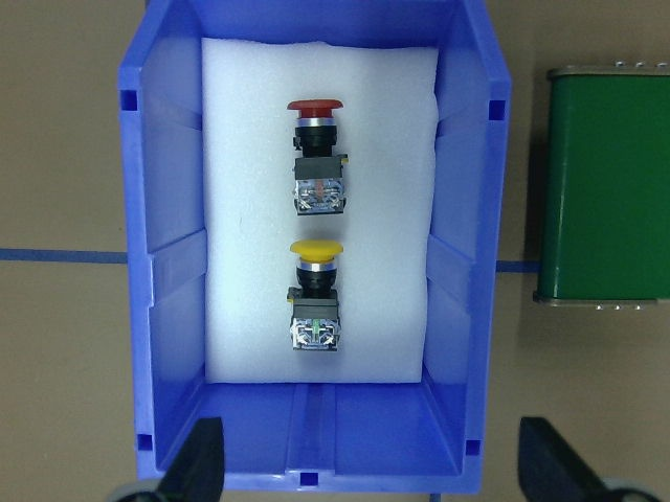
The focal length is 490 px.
Q1. how far the surface at x=289, y=62 from the surface at x=261, y=428
In centimeters, please. Answer in JSON.
A1. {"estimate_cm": 26}

Q2. how far the surface at x=451, y=319 from the surface at x=598, y=179
In centimeters, please. Answer in JSON.
A2. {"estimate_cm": 14}

Q3. how far the surface at x=431, y=344 from the surface at x=223, y=464
In centimeters, please. Answer in JSON.
A3. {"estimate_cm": 23}

Q4. Would the surface at x=289, y=62 be more than 50 cm from the camera in this shot? Answer in JSON.
A4. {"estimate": false}

Q5. How far away from the viewer does the surface at x=223, y=464 sit? In centimeters, please. Answer in JSON.
A5. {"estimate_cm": 15}

Q6. Report the depth value at the surface at x=598, y=179. In centimeters, please. Answer in JSON.
A6. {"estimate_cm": 33}

Q7. Please tell me the depth of the surface at x=451, y=319 as seen from the camera. In centimeters, please. Answer in JSON.
A7. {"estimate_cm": 31}

